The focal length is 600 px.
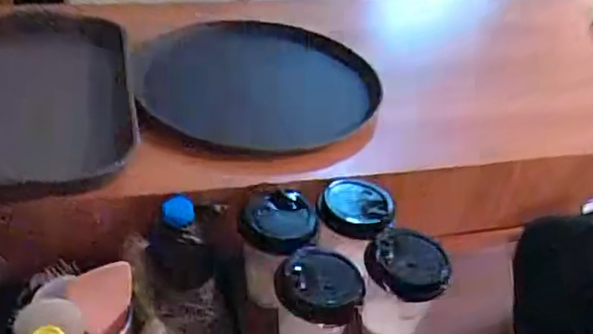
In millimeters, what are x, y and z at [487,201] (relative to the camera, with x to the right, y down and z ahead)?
(252, 47, 828)

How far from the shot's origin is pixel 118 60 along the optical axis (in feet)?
3.015

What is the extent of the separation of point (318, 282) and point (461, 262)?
10.94 inches

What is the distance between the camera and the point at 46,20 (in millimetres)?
884

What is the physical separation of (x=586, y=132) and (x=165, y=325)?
724 millimetres

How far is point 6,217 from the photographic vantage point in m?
0.604

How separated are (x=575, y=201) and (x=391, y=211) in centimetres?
34.1

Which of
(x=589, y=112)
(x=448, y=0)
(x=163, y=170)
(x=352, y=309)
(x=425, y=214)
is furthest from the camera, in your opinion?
(x=448, y=0)

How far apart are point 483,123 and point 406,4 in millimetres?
372

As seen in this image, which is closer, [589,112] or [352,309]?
[352,309]

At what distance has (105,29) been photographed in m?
0.860

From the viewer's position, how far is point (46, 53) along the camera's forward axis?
906 mm

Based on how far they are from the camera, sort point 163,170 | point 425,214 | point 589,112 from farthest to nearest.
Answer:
point 589,112 > point 425,214 > point 163,170

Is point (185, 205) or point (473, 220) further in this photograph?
point (473, 220)

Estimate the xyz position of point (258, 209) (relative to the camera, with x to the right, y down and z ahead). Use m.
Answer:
(-0.041, 0.046, 0.647)

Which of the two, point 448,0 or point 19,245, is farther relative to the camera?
point 448,0

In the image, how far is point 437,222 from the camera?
0.824 meters

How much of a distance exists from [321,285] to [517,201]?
0.384 metres

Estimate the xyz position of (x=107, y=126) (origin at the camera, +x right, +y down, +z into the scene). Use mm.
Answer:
(-329, -70, 1036)

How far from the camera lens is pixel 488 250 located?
31.50 inches

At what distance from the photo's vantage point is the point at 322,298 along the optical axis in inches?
22.71

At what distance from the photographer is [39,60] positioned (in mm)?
918
